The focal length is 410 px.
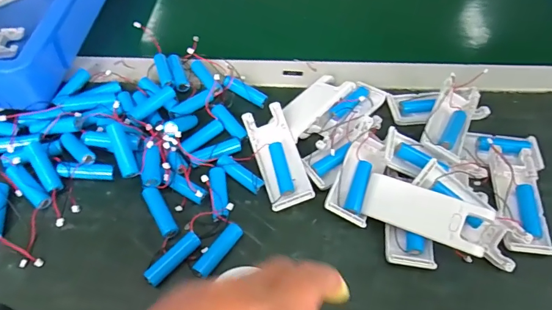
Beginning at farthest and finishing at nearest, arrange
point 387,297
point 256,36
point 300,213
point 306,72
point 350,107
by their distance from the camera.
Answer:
point 256,36 → point 306,72 → point 350,107 → point 300,213 → point 387,297

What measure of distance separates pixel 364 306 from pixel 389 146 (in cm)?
14.2

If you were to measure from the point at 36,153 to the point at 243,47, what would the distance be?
64.7 centimetres

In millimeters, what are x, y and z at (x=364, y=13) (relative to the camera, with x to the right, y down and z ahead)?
(201, -323, 933)

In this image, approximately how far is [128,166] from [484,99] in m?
0.388

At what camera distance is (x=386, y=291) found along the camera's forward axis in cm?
33.3

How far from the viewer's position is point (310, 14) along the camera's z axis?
37.12 inches

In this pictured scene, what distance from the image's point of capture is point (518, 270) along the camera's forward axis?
1.125ft

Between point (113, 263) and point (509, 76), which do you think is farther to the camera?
point (509, 76)

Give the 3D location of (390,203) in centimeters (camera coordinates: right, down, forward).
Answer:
(9.9, 4.2, 35.3)

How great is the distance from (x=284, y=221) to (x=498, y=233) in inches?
7.28

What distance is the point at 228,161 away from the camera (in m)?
0.387

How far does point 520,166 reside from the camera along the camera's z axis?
395 millimetres

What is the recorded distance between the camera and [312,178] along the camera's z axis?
15.04 inches

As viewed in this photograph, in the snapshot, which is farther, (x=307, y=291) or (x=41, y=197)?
(x=41, y=197)

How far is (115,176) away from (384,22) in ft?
2.485

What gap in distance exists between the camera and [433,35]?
92.4cm

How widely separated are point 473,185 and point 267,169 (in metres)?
0.196

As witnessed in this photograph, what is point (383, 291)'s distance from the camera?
0.333m

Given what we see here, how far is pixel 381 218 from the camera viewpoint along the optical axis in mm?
355

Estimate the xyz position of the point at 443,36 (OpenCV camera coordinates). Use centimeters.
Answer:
(37.4, -26.5, 91.5)

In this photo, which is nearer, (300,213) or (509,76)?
(300,213)

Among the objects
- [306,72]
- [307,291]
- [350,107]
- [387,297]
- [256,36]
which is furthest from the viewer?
[256,36]
